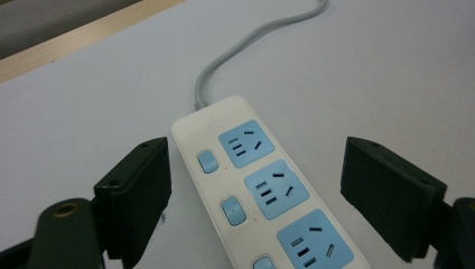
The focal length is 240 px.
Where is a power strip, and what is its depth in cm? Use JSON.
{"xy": [281, 232], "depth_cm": 15.3}
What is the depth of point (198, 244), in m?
0.179
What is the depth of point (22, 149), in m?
0.236
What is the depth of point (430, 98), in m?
0.246
